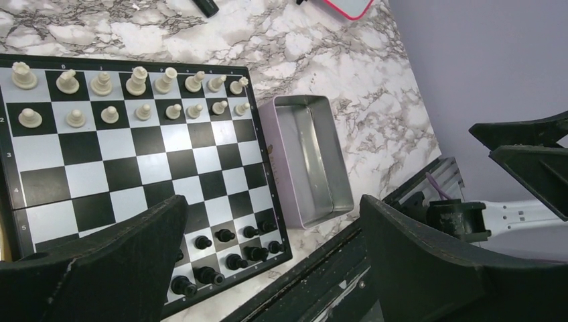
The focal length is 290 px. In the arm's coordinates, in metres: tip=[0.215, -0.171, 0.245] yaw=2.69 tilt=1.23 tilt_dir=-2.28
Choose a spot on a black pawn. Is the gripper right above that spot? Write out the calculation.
Black pawn: at (235, 263)
Going straight down, the gripper lands at: (164, 225)
Gap right in the picture ≈ 0.086 m
Gap up in the picture ≈ -0.042 m
Picture right, in the arm's axes = (cos(yaw), sin(yaw)) = (cos(2.69), sin(2.69)) = (-0.900, 0.436)
Picture up, in the arm's axes = (-sin(yaw), cos(yaw)) = (-0.436, -0.900)
Move = gap right × picture right + gap up × picture up = 0.086 × (-0.900, 0.436) + (-0.042) × (-0.436, -0.900) = (-0.059, 0.075) m
Target = tip + move = (0.215, -0.171) + (-0.059, 0.075) = (0.156, -0.096) m
Length of the move = √((-0.059)² + 0.075²) = 0.095 m
Lined up (within 0.02 m)? 0.095 ≥ 0.02, so no
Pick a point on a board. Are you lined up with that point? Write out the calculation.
Board: at (89, 174)
Going straight down, the gripper lands at: (164, 225)
Gap right in the picture ≈ -0.075 m
Gap up in the picture ≈ 0.046 m
Picture right, in the arm's axes = (cos(yaw), sin(yaw)) = (cos(2.69), sin(2.69)) = (-0.900, 0.436)
Picture up, in the arm's axes = (-sin(yaw), cos(yaw)) = (-0.436, -0.900)
Move = gap right × picture right + gap up × picture up = -0.075 × (-0.900, 0.436) + 0.046 × (-0.436, -0.900) = (0.047, -0.074) m
Target = tip + move = (0.215, -0.171) + (0.047, -0.074) = (0.262, -0.245) m
Length of the move = √(0.047² + (-0.074)²) = 0.088 m
Lined up (within 0.02 m)? 0.088 ≥ 0.02, so no
